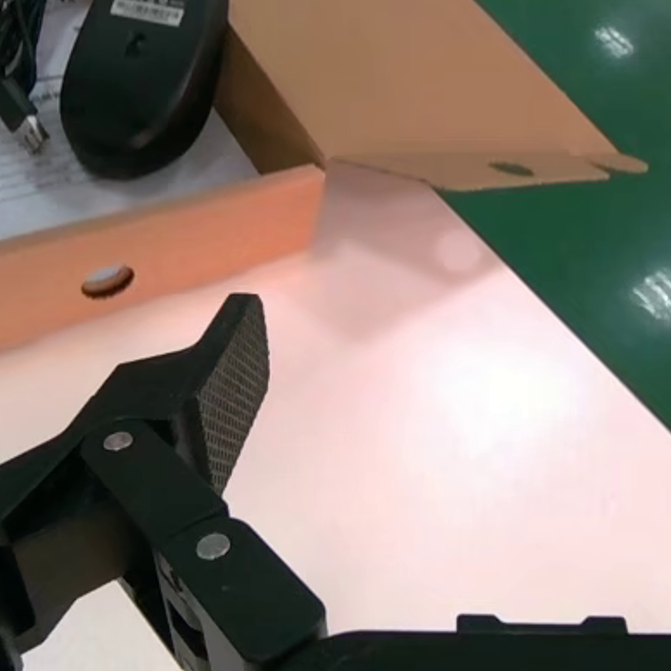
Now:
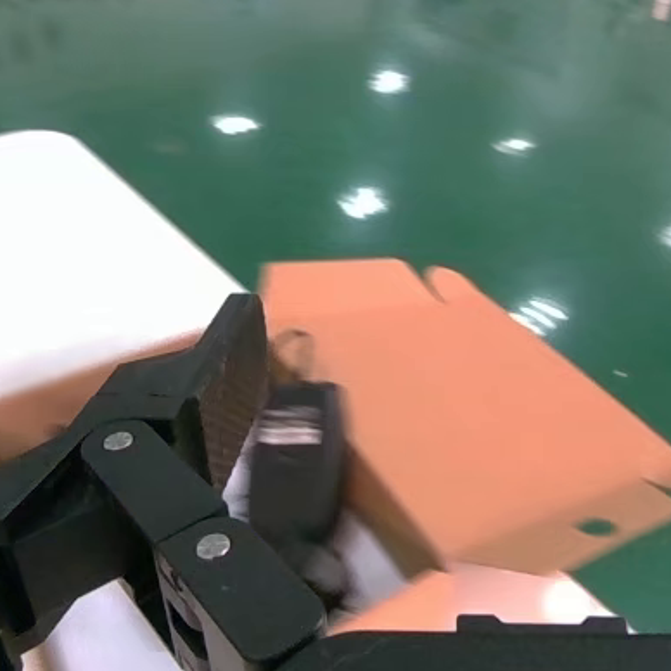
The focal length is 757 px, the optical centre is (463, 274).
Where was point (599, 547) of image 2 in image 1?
[509, 181]
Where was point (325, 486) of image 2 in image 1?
[186, 51]
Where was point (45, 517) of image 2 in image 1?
on the gripper
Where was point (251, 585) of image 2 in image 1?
on the gripper
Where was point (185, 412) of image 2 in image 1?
on the gripper
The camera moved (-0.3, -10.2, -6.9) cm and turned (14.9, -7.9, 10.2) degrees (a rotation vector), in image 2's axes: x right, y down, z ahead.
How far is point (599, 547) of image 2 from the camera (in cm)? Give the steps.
In image 1: (509, 181)
Lens distortion: small
Corrected for the turn = (509, 181) rotated by (-14.9, 7.9, -10.2) degrees = (616, 362)
Shift in y = 362 − 547 = -185 px
Pixels from centre = 362 − 274 = 88 px
Depth = (focal length × move down − pixels from centre × move ahead) ÷ shift = (757 × (-10.2) − 88 × (-6.9)) ÷ (-185) = (-7721.4 − (-607.2)) ÷ (-185) = -7114.2 ÷ (-185) = 38.5 cm
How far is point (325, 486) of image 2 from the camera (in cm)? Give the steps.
In image 1: (186, 51)
Lens distortion: small
Corrected for the turn = (186, 51) rotated by (-14.9, 7.9, -10.2) degrees = (291, 297)
Shift in y = 297 − 486 = -189 px
Pixels from centre = 297 − 274 = 23 px
Depth = (focal length × move down − pixels from centre × move ahead) ÷ shift = (757 × (-10.2) − 23 × (-6.9)) ÷ (-189) = (-7721.4 − (-158.7)) ÷ (-189) = -7562.7 ÷ (-189) = 40.0 cm
